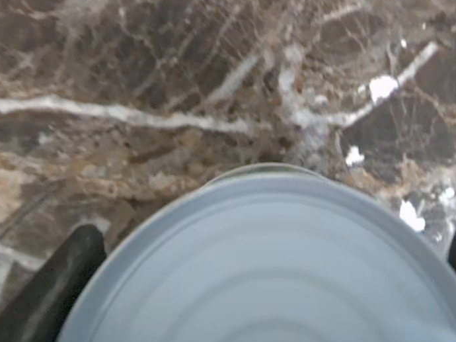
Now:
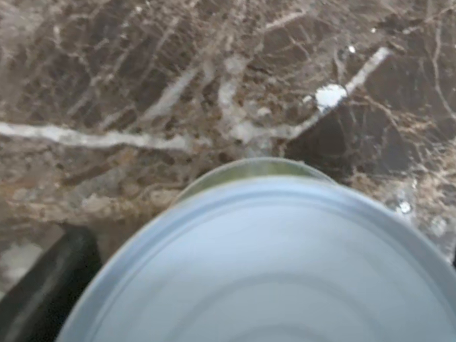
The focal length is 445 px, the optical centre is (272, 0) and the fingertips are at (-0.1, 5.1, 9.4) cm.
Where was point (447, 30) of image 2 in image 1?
out of view
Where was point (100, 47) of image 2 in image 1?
[165, 31]
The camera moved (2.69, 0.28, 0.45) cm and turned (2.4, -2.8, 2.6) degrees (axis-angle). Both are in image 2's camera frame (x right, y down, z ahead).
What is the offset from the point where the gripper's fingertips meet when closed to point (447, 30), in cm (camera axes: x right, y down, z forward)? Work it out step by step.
Same point in image 1: out of view, so can't triangulate
Estimated depth ≈ 14.7 cm
Right of the camera = (x − centre x) × depth ÷ focal length = (447 − 272) × 14.7 ÷ 445 = 5.8 cm
Down from the camera = (y − centre y) × depth ÷ focal length = (30 − 0) × 14.7 ÷ 445 = 1.0 cm
Offset = (right, down, depth) − fingertips = (5.8, 1.0, 14.7) − (-0.1, 5.1, 9.4) = (5.9, -4.1, 5.3) cm
Between the fingers? no
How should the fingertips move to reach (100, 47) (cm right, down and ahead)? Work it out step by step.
Same point in image 1: (165, 31)
Lens distortion: small
Corrected for the turn = (165, 31) rotated by (-2.4, 2.8, -2.6) degrees = (189, 54)
Parallax in x = 189 − 100 = 89 px
Pixels from centre = 189 − 272 = -83 px
Depth = (focal length × move right − pixels from centre × move ahead) ÷ parallax = (445 × 2.69 − (-83) × 0.45) ÷ 89 = (1197.05 − (-37.35)) ÷ 89 = 1234.4 ÷ 89 = 13.9 cm
Right of the camera = (x − centre x) × depth ÷ focal length = (100 − 272) × 13.9 ÷ 445 = -5.4 cm
Down from the camera = (y − centre y) × depth ÷ focal length = (47 − 0) × 13.9 ÷ 445 = 1.5 cm
Offset = (right, down, depth) − fingertips = (-5.4, 1.5, 13.9) − (-0.1, 5.1, 9.4) = (-5.3, -3.6, 4.5) cm
Between the fingers? no
